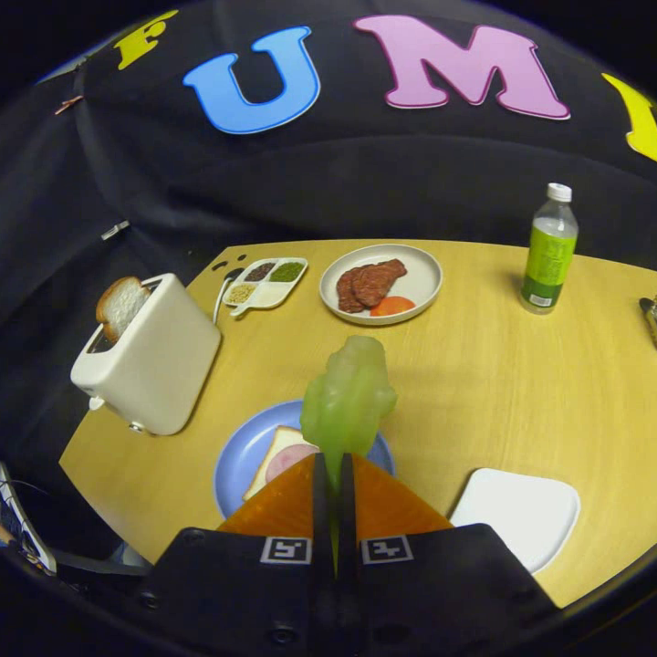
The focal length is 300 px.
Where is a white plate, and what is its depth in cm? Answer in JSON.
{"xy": [416, 286], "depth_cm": 48.4}
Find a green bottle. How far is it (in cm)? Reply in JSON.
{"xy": [554, 222], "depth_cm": 26.4}
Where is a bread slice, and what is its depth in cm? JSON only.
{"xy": [124, 297], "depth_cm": 31.4}
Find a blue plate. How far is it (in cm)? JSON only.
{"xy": [250, 441], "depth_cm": 31.7}
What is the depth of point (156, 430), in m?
0.348
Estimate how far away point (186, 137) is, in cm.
51.1
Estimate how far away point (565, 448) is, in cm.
23.4
